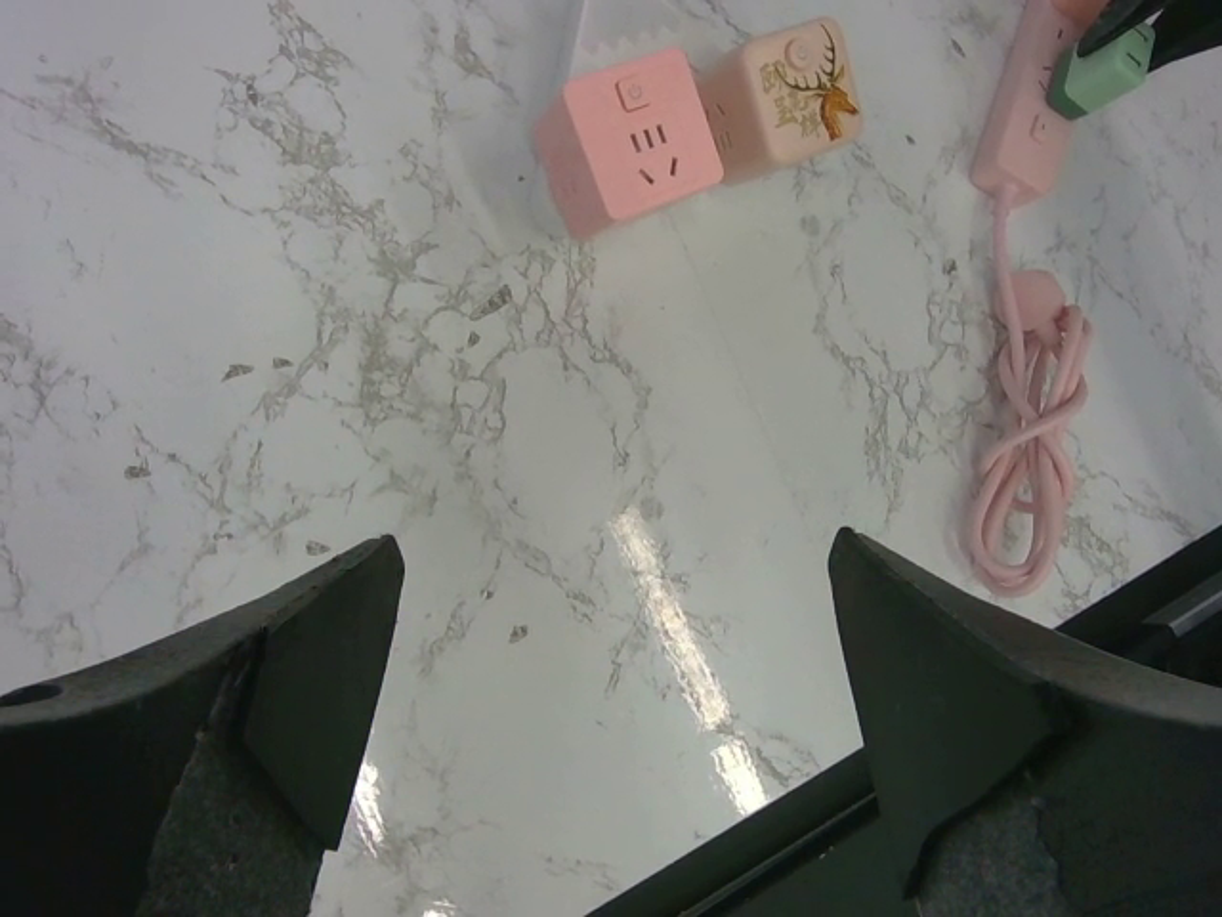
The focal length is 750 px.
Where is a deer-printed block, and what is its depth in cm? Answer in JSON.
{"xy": [783, 106], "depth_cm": 33.6}
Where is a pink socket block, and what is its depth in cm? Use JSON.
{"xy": [625, 148], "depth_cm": 31.3}
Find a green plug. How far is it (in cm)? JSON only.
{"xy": [1089, 85], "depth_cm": 43.5}
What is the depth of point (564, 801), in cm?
36.7
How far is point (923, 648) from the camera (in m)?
0.103
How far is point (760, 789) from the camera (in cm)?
39.3
